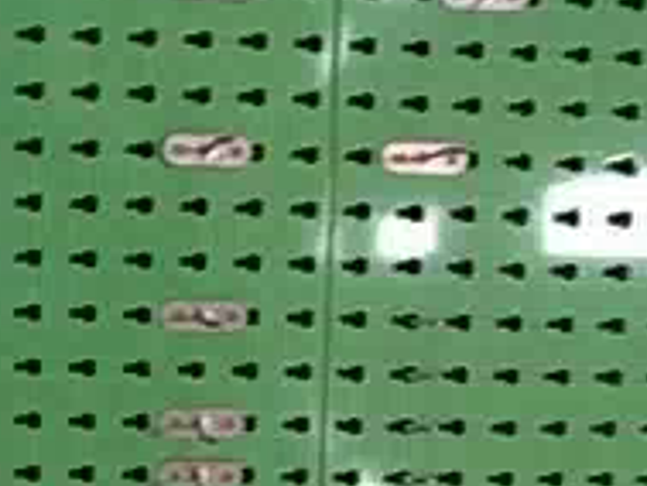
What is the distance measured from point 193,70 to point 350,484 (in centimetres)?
43.2

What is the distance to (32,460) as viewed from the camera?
0.657 metres

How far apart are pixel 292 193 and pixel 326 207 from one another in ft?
0.116

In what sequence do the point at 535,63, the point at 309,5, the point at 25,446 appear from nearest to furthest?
the point at 25,446 → the point at 309,5 → the point at 535,63

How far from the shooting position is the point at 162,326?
68.6 centimetres

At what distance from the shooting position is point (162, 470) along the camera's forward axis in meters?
0.686

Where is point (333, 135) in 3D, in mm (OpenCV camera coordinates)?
(6, -101, 723)

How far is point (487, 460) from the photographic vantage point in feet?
2.472

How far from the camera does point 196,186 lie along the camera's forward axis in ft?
2.278

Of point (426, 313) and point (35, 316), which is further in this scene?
point (426, 313)

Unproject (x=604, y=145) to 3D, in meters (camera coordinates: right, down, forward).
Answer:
(0.263, -0.091, 0.780)

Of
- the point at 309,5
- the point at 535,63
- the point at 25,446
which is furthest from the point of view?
the point at 535,63

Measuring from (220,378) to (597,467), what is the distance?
1.273ft

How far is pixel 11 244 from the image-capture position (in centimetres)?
65.6

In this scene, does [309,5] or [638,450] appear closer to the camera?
[309,5]

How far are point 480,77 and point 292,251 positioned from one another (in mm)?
244

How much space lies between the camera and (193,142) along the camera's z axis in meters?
0.694

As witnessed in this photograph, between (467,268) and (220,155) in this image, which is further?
(467,268)

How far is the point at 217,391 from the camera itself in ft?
2.285

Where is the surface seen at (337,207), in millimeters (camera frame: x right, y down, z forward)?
(10, -33, 723)

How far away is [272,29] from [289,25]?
0.016 m

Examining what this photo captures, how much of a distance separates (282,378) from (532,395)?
0.249m

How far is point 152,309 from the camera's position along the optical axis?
2.242ft
